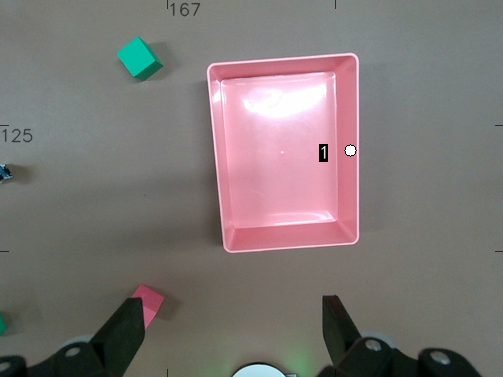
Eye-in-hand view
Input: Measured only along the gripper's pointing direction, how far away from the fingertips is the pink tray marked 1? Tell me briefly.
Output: 38.2 centimetres more.
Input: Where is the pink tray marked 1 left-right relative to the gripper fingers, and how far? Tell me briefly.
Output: Looks like 18.5 centimetres to the right.
